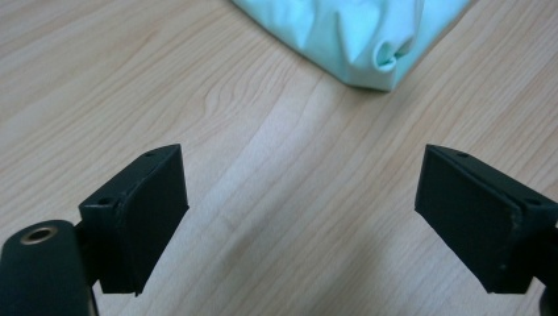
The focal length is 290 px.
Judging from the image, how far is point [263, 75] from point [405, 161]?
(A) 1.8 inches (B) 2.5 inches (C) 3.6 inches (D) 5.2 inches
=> C
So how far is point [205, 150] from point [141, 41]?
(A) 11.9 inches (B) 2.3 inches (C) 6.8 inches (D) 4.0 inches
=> D
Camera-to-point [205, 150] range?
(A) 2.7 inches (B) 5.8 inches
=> B
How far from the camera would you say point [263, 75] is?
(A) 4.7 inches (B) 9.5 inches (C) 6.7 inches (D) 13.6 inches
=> C
